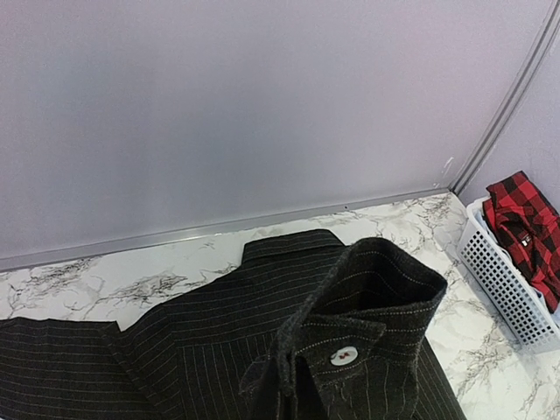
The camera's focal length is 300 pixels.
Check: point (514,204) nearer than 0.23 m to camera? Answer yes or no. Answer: No
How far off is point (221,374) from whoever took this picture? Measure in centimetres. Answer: 30.4
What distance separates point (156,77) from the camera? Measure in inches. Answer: 10.7
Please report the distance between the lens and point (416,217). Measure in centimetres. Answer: 58.9
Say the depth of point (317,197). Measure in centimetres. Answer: 53.9
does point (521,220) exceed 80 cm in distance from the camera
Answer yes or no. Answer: No
